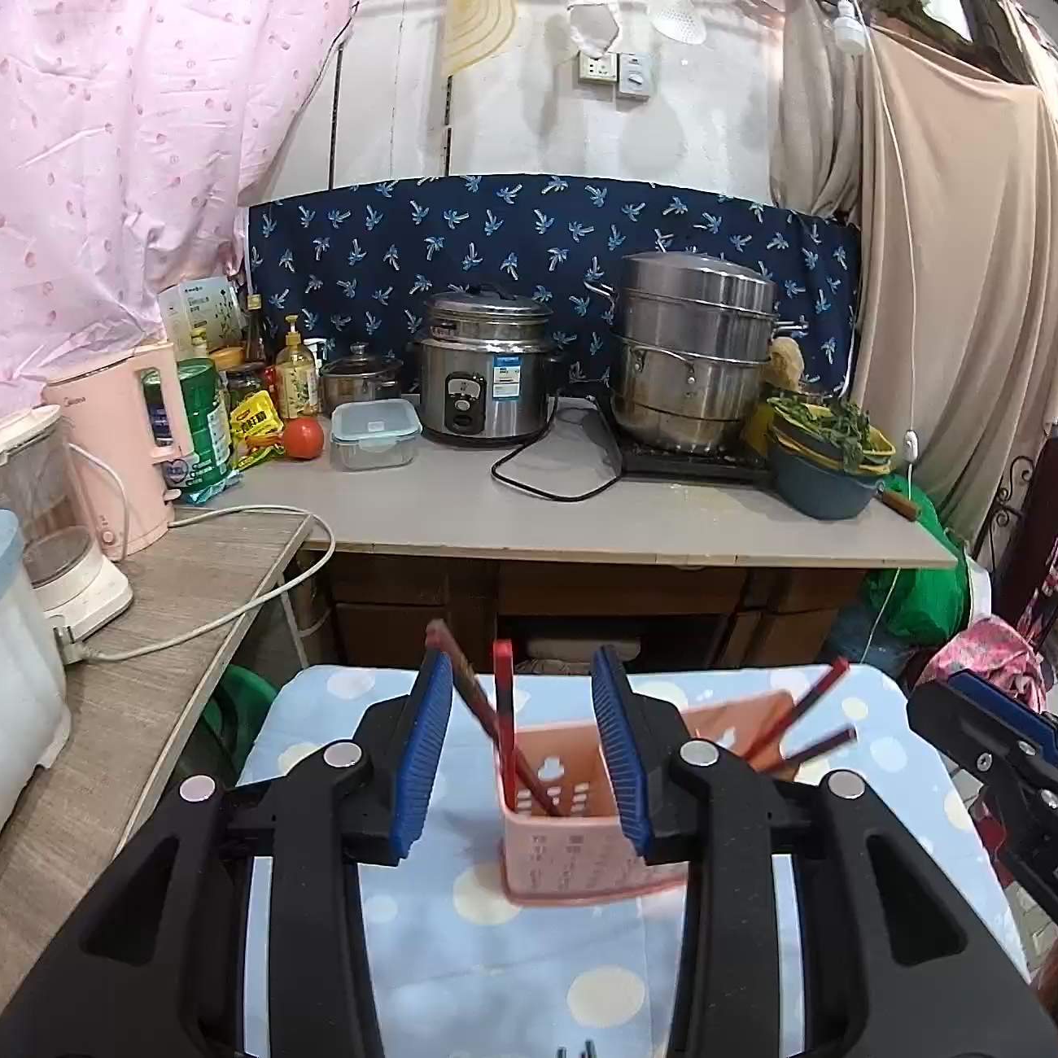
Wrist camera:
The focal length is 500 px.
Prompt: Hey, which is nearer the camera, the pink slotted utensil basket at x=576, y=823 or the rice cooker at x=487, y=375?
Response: the pink slotted utensil basket

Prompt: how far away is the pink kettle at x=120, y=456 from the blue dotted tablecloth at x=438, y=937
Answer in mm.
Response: about 597 mm

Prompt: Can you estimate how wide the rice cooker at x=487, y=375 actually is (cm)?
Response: about 23.4 cm

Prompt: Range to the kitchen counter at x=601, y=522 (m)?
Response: about 0.684 m

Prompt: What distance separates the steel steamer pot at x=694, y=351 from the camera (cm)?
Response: about 70.8 cm

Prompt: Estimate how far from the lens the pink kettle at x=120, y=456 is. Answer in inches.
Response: about 18.0 in

